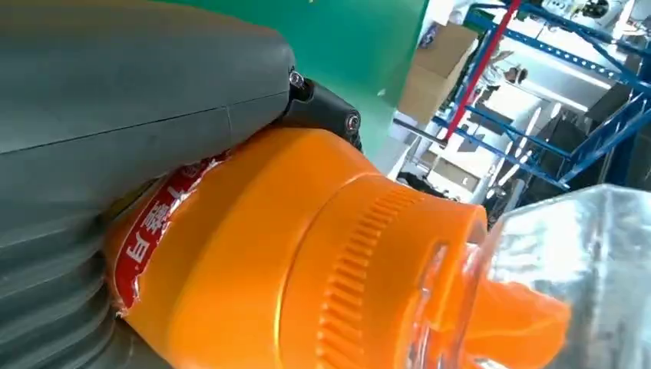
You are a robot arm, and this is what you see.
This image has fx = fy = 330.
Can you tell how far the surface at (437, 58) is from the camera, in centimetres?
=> Approximately 85.6 cm.
